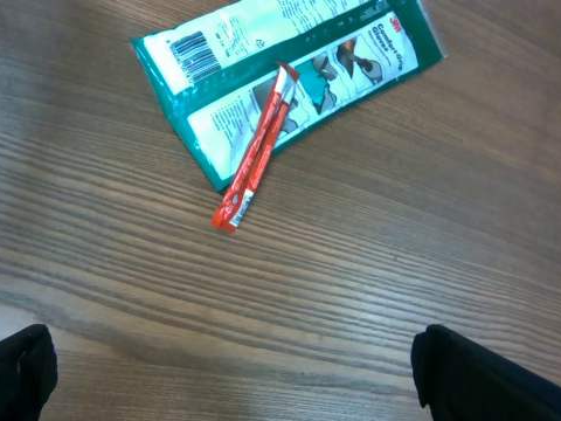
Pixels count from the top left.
If this photo were flipped vertically, top to bottom, would the barcode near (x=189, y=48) be on the right or left side of the green packet near (x=359, y=45)? Format: JSON
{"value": "left"}
When swapping the green packet near (x=359, y=45) and the barcode, which object travels toward the right of the frame: the green packet near (x=359, y=45) or the barcode? Format: JSON
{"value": "the barcode"}
